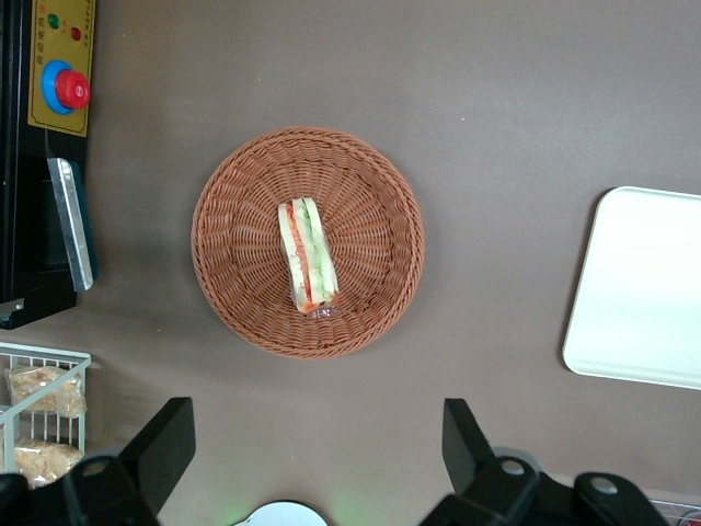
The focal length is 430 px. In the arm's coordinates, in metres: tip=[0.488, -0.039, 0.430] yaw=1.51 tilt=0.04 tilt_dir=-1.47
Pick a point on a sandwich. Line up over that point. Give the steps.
Sandwich: at (314, 285)
Spot straight below the gripper: (356, 254)
Gap right in the picture ≈ -0.044 m
Gap up in the picture ≈ -0.021 m
Picture right, in the arm's axes = (cos(yaw), sin(yaw)) = (cos(1.51), sin(1.51)) = (0.061, 0.998)
Picture up, in the arm's axes = (-sin(yaw), cos(yaw)) = (-0.998, 0.061)
Move = gap right × picture right + gap up × picture up = -0.044 × (0.061, 0.998) + (-0.021) × (-0.998, 0.061) = (0.018, -0.045) m
Target = tip + move = (0.488, -0.039) + (0.018, -0.045) = (0.506, -0.084) m
Distance to move = √(0.018² + (-0.045)²) = 0.048 m
Lined up already (within 0.02 m)? 0.048 ≥ 0.02, so no
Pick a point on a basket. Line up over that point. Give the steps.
Basket: at (368, 208)
Spot straight below the gripper: (356, 254)
Gap right in the picture ≈ 0.017 m
Gap up in the picture ≈ 0.061 m
Picture right, in the arm's axes = (cos(yaw), sin(yaw)) = (cos(1.51), sin(1.51)) = (0.061, 0.998)
Picture up, in the arm's axes = (-sin(yaw), cos(yaw)) = (-0.998, 0.061)
Move = gap right × picture right + gap up × picture up = 0.017 × (0.061, 0.998) + 0.061 × (-0.998, 0.061) = (-0.060, 0.021) m
Target = tip + move = (0.488, -0.039) + (-0.060, 0.021) = (0.428, -0.018) m
Distance to move = √((-0.060)² + 0.021²) = 0.064 m
Lined up already (within 0.02 m)? 0.064 ≥ 0.02, so no
